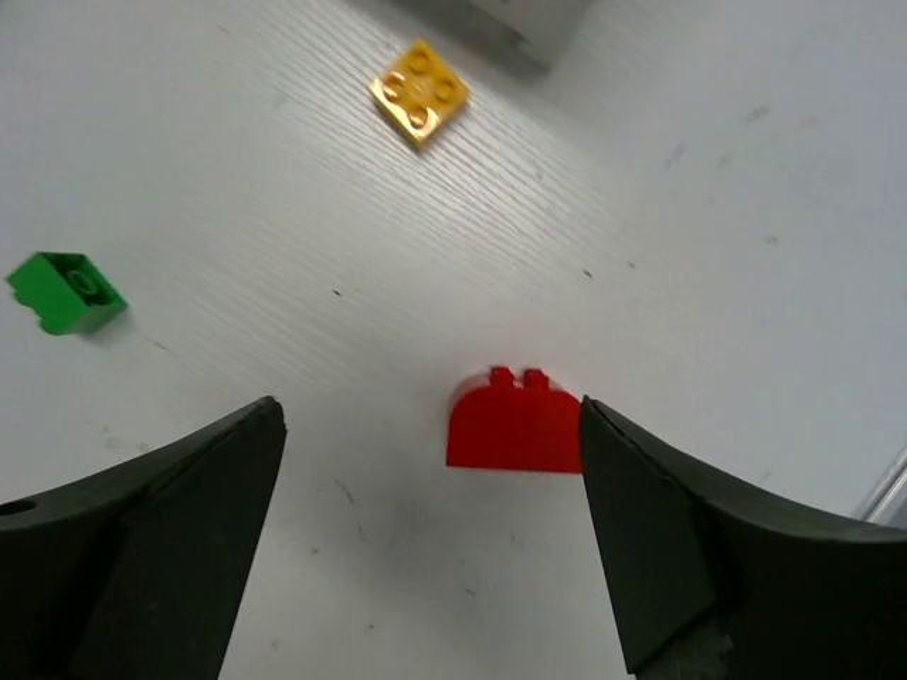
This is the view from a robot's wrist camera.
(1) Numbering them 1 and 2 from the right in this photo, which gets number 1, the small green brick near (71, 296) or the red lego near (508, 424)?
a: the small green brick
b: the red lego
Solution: b
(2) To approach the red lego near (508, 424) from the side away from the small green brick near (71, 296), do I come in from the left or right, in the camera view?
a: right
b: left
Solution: a
